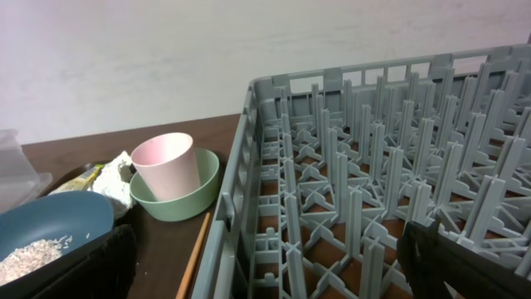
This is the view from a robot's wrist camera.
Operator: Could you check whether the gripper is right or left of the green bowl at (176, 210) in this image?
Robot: right
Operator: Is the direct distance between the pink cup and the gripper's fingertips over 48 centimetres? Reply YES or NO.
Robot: NO
